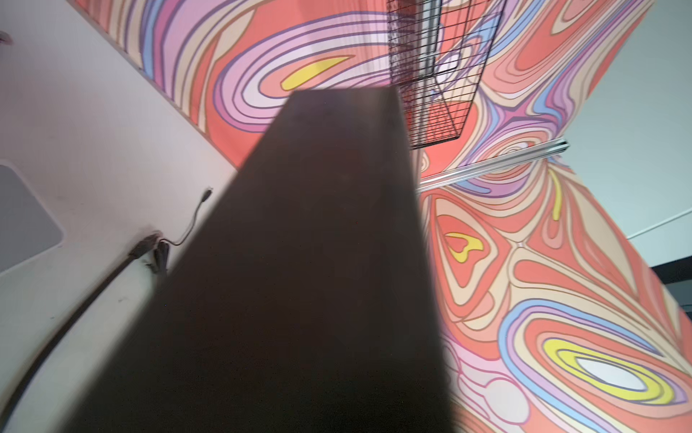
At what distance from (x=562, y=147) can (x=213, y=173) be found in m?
1.015

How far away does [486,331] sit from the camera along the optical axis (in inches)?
25.04

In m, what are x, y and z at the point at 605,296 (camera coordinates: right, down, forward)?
(0.650, 0.199, 0.611)

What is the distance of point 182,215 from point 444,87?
0.564m

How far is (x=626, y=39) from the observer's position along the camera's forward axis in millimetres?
550

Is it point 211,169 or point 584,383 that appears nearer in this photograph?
point 211,169

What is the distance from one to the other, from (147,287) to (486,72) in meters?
0.719

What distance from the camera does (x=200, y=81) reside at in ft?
1.409

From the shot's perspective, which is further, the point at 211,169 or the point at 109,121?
the point at 211,169

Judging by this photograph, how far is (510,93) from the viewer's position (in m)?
0.611

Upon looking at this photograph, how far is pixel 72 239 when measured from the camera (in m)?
0.229

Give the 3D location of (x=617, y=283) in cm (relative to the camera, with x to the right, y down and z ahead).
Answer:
(68.7, 16.9, 61.7)

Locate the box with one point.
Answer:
[318,262]

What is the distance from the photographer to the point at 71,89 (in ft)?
0.860

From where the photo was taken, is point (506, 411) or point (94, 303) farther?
point (506, 411)

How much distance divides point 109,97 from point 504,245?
2.925ft

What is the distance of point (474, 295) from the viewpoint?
67.7cm

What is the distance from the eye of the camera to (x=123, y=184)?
11.46 inches
